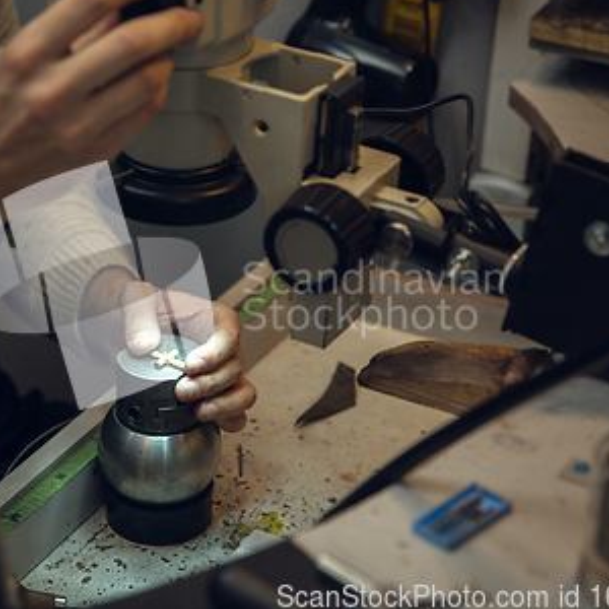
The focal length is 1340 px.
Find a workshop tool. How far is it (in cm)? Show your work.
Position in the image: (157, 451)
Endpoints: (163, 337), (163, 543)
Size in the image = 543 − 337 = 206 px
Real size ≈ 14.0 cm
Depth = focal length × real size / size in the image = 1340 × 14.0 / 206 = 91.1 cm
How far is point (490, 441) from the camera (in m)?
0.71
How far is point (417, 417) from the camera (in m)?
1.05
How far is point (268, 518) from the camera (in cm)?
95.8
